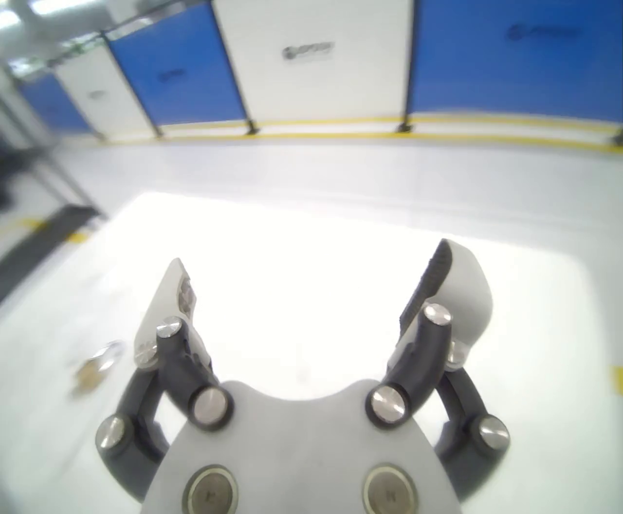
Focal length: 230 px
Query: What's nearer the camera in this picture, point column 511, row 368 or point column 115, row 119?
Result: point column 511, row 368
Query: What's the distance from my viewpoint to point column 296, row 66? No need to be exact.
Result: 1.8m
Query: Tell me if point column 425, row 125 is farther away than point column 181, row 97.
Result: no
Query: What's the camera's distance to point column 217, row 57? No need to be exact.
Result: 1.9m
